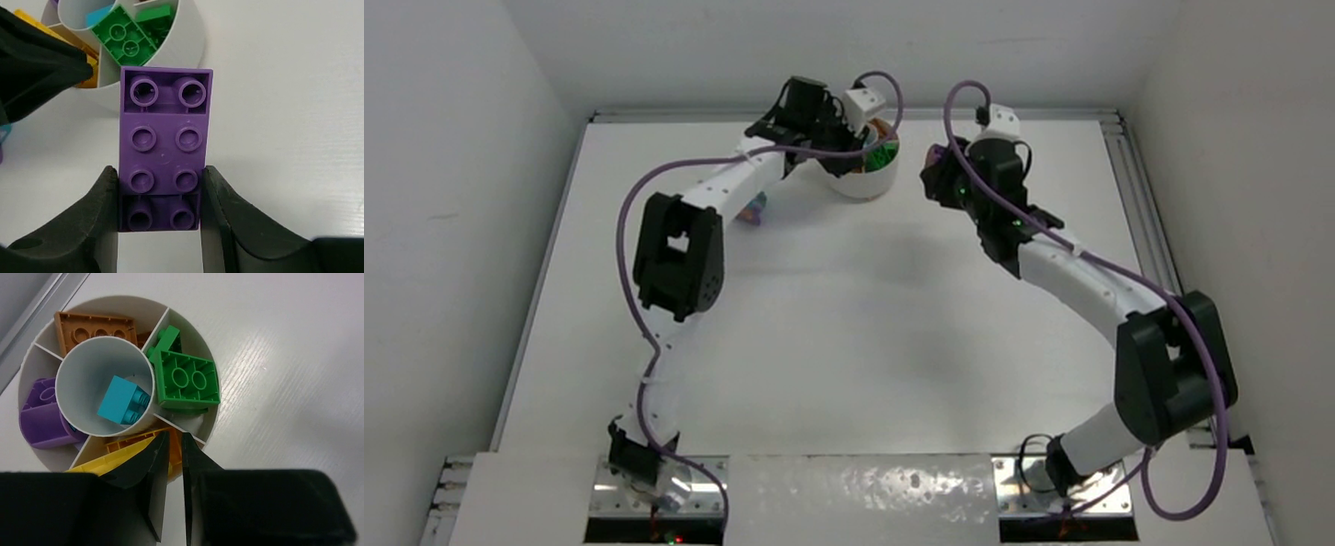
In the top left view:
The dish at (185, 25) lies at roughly 0.30 m from the camera.
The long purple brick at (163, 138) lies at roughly 0.13 m from the camera.
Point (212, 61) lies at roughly 0.37 m from the camera.
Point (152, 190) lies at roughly 0.14 m from the camera.
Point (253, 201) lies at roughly 0.33 m from the camera.
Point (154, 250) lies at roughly 0.35 m from the camera.
